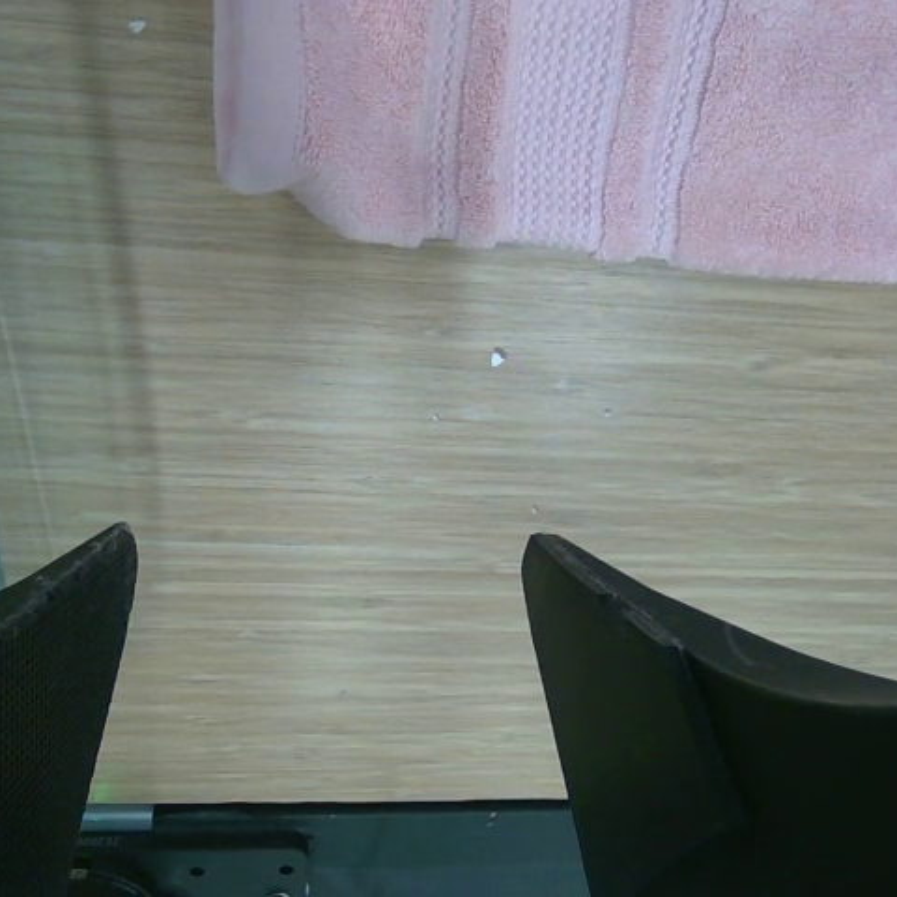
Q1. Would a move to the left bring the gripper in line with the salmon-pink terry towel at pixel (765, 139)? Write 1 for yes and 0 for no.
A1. 0

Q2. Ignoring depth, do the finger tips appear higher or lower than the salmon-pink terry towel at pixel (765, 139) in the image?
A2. lower

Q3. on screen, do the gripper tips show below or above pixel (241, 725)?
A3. above

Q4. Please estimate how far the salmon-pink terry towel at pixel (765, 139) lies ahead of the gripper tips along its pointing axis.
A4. 4.7in

